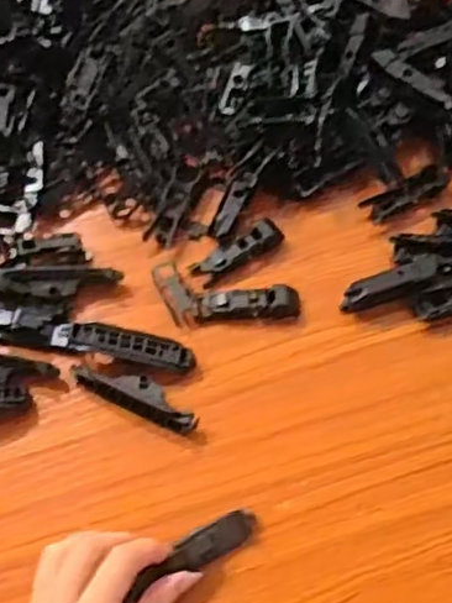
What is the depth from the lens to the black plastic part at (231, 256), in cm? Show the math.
Opposite edges: (194, 276), (275, 224)
Actual size across the line of sight ≈ 6.3 cm
Apparent size = sqrt((275 - 194)^2 + (276 - 224)^2) = 96 px
Focal length ≈ 720 px
Depth = focal length * actual size / apparent size = 720 * 6.3 / 96 = 47.2 cm
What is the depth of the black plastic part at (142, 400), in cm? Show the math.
Opposite edges: (73, 366), (197, 426)
Actual size across the line of sight ≈ 8.2 cm
Apparent size = sqrt((197 - 73)^2 + (426 - 366)^2) = 138 px
Depth = focal length * actual size / apparent size = 720 * 8.2 / 138 = 42.8 cm
